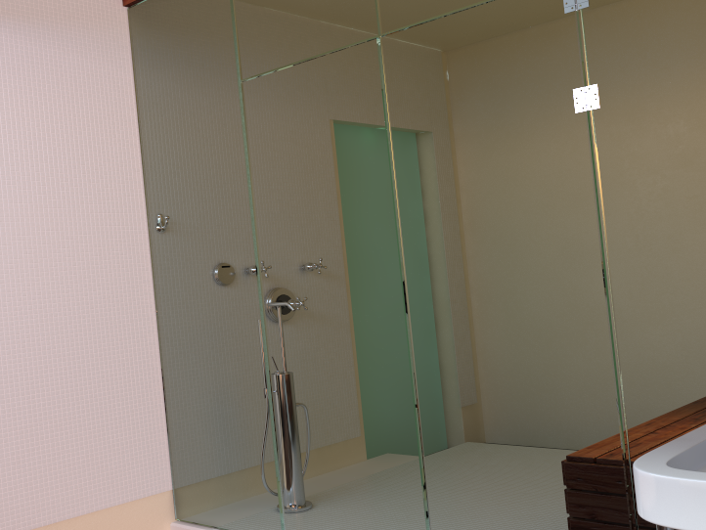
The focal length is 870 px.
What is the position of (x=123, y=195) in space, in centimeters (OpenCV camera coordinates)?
(-97, -30, 364)

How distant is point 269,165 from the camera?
3210 millimetres

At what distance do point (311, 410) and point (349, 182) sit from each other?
0.84m

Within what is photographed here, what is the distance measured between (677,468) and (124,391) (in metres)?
2.59

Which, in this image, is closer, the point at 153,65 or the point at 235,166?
the point at 235,166

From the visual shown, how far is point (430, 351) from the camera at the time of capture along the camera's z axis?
2.77 meters

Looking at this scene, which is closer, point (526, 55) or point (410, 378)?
point (526, 55)

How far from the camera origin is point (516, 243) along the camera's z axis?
255 cm

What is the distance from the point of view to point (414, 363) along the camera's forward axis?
2.82 metres

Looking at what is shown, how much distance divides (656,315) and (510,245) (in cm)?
46

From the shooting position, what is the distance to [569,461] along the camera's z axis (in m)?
2.49

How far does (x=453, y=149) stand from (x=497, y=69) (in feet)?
0.88

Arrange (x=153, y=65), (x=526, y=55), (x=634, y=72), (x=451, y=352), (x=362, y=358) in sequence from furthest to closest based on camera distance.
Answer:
(x=153, y=65), (x=362, y=358), (x=451, y=352), (x=526, y=55), (x=634, y=72)

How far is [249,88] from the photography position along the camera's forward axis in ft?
10.7

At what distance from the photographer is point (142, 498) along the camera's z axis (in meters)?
3.60

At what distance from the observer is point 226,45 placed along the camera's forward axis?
3350mm

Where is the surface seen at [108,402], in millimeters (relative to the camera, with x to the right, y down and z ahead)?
(-1002, 562, 3500)

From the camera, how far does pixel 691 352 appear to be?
2242mm

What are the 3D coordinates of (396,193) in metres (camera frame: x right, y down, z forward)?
(0.14, -0.23, 2.83)

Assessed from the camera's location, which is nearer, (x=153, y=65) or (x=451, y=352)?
(x=451, y=352)

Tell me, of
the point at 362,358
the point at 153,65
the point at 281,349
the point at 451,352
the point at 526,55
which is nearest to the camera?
the point at 526,55

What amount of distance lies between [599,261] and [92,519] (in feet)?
7.39

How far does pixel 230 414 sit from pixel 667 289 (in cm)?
182
